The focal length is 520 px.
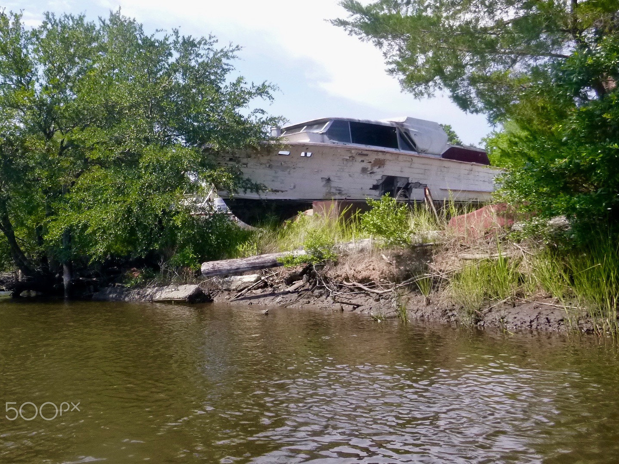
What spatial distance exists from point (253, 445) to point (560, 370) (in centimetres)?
304

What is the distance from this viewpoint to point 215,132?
1199 cm

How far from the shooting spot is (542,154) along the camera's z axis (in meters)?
6.65

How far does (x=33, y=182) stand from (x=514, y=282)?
437 inches

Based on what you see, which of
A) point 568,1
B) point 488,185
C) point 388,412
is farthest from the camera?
point 488,185

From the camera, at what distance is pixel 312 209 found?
1270 cm

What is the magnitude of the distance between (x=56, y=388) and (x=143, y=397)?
876mm

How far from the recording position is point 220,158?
1239cm

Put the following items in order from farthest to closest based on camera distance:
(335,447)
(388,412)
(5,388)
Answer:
1. (5,388)
2. (388,412)
3. (335,447)

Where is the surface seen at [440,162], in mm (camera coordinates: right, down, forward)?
(3571, -1903, 14250)

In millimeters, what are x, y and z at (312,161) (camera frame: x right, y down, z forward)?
(72, -1709, 12633)

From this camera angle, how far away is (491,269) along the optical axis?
24.6ft

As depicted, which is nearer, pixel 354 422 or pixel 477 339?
pixel 354 422

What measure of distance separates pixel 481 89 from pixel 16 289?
1172 centimetres

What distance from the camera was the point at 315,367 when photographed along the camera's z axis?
16.7ft

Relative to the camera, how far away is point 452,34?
7969 millimetres

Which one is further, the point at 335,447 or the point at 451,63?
the point at 451,63

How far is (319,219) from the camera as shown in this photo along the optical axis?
10.8m

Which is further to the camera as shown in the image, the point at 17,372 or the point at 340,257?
the point at 340,257

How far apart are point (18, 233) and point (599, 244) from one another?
13.1 metres

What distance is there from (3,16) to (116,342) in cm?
1024

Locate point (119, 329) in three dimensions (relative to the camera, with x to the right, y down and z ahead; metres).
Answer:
(-2.66, 1.37, 7.30)

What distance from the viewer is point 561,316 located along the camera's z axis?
667 cm
